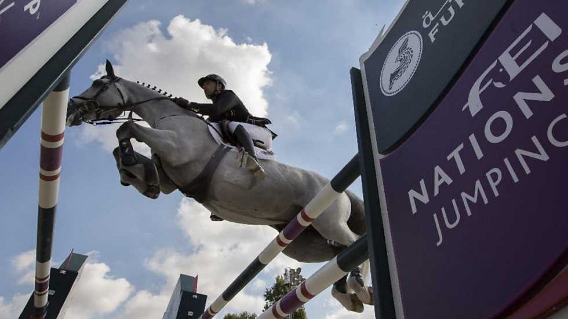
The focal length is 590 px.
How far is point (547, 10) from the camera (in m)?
1.794
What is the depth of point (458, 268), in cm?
180.2
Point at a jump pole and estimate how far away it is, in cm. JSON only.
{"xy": [289, 233], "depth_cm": 358.6}
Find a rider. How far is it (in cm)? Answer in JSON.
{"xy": [231, 115], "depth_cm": 436.6}
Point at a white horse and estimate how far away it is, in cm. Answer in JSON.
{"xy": [224, 181], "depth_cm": 381.1}
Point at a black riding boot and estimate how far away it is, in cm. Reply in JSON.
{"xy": [250, 152], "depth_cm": 391.0}
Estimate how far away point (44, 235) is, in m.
3.634
